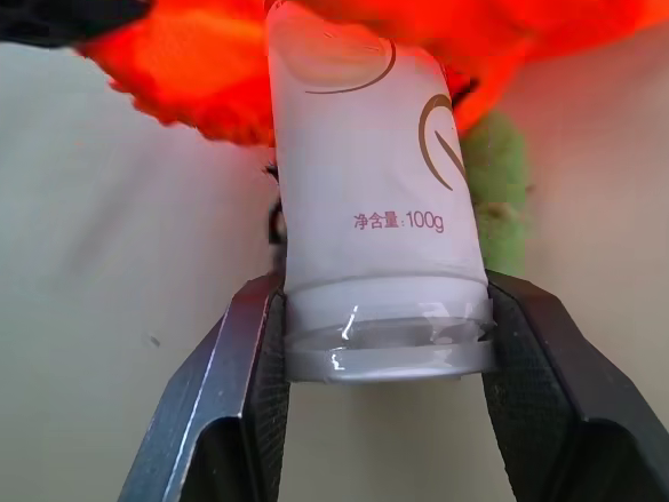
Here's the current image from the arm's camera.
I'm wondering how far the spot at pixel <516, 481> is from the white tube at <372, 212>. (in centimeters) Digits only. 5.1
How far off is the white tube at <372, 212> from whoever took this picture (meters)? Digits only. 0.081
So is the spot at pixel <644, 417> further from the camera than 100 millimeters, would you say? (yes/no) No.
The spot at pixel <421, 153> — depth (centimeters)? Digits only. 8.6
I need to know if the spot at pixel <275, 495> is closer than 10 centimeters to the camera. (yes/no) Yes.
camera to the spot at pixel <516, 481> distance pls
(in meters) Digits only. 0.072
